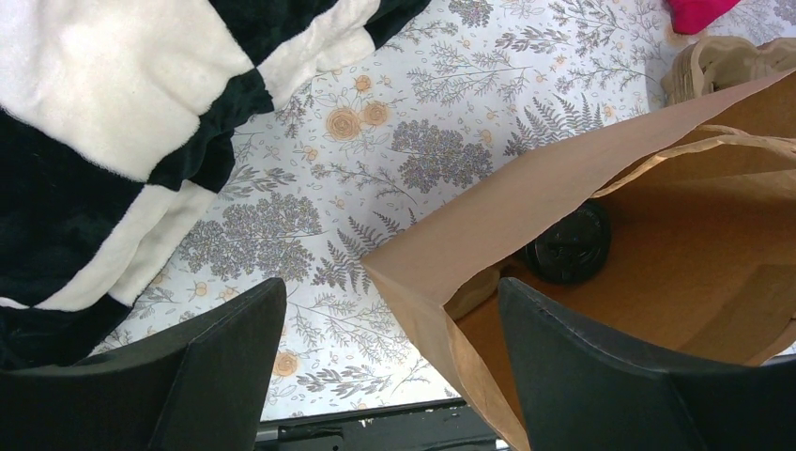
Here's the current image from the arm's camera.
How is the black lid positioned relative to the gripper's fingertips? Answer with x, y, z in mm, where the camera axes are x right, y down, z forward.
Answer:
(158, 6, 230)
